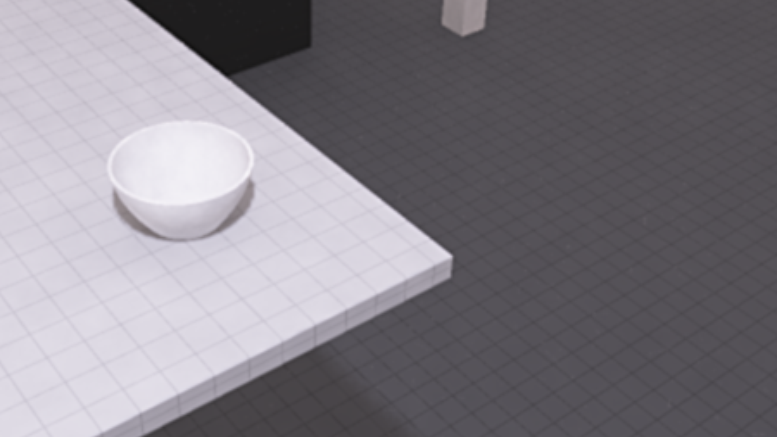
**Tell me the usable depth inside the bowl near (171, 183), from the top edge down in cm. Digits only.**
6

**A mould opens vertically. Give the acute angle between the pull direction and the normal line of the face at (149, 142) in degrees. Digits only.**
74

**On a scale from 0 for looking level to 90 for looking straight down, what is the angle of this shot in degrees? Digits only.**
38

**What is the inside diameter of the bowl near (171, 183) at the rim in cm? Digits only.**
13

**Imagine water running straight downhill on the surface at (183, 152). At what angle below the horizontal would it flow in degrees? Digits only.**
65

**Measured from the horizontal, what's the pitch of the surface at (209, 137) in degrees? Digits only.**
75

